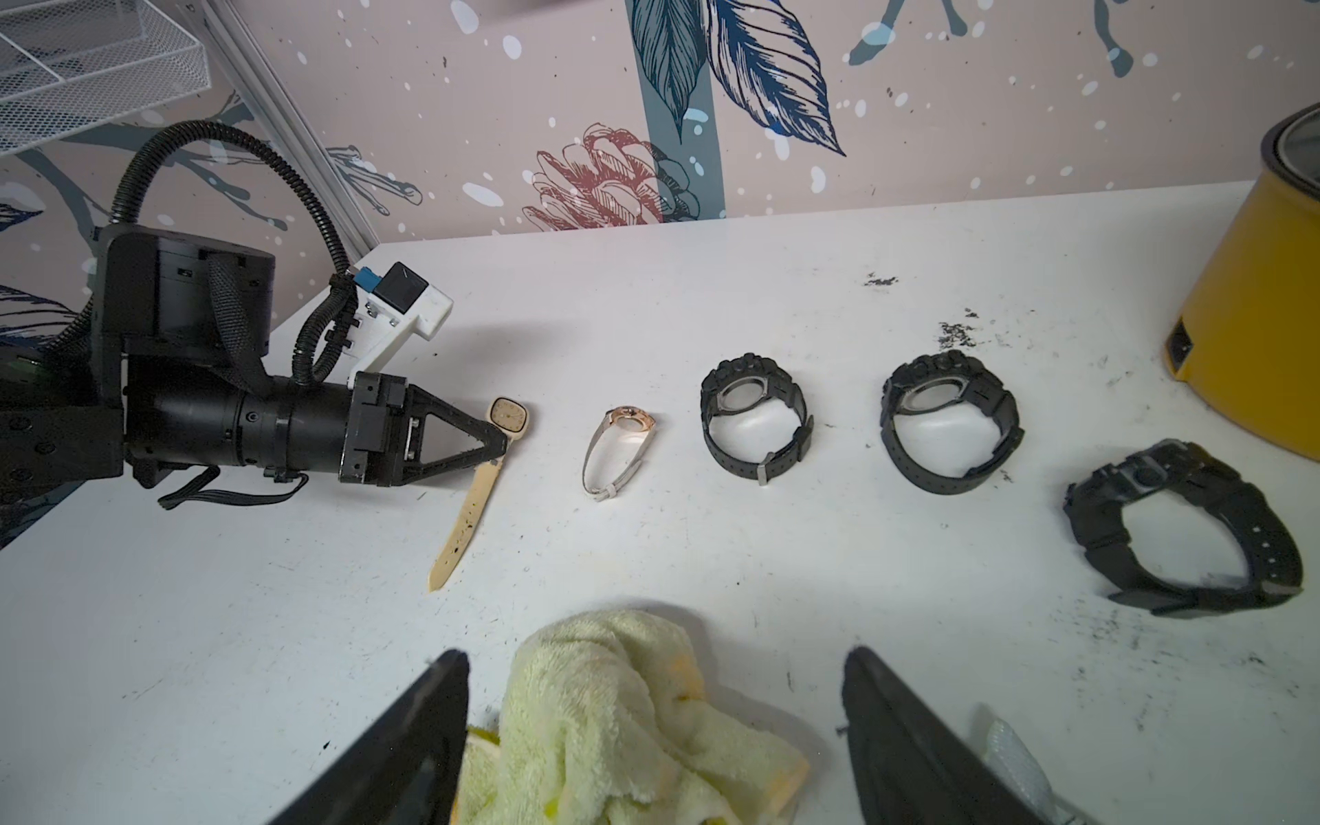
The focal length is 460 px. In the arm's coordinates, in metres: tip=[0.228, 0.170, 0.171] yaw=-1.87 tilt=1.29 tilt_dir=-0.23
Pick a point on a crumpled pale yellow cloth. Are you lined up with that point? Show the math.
Crumpled pale yellow cloth: at (607, 716)
Going straight down, the gripper lands at: (734, 801)
Offset right in the image ~ -0.037 m
Offset up in the image ~ 0.015 m
Image right, in the arm's axes = (cos(yaw), sin(yaw)) = (cos(-1.87), sin(-1.87)) = (-0.295, -0.956)
Image up, in the arm's axes = (-sin(yaw), cos(yaw)) = (0.956, -0.295)
Move = offset right * image right + offset up * image up = -0.037 * (-0.295, -0.956) + 0.015 * (0.956, -0.295) = (0.025, 0.031) m
Target = tip + move = (0.228, 0.170) + (0.025, 0.031) = (0.253, 0.201) m
Length of the move = sqrt(0.025**2 + 0.031**2) = 0.040 m
Lined up (within 0.02 m)? 0.040 >= 0.02, so no
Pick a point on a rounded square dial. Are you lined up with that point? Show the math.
Rounded square dial: at (509, 413)
Going straight down, the gripper lands at: (734, 801)
Offset right in the image ~ -0.158 m
Offset up in the image ~ 0.238 m
Image right, in the arm's axes = (cos(yaw), sin(yaw)) = (cos(-1.87), sin(-1.87)) = (-0.295, -0.956)
Image up, in the arm's axes = (-sin(yaw), cos(yaw)) = (0.956, -0.295)
Move = offset right * image right + offset up * image up = -0.158 * (-0.295, -0.956) + 0.238 * (0.956, -0.295) = (0.274, 0.081) m
Target = tip + move = (0.228, 0.170) + (0.274, 0.081) = (0.502, 0.251) m
Length of the move = sqrt(0.274**2 + 0.081**2) = 0.286 m
Lined up (within 0.02 m)? 0.286 >= 0.02, so no
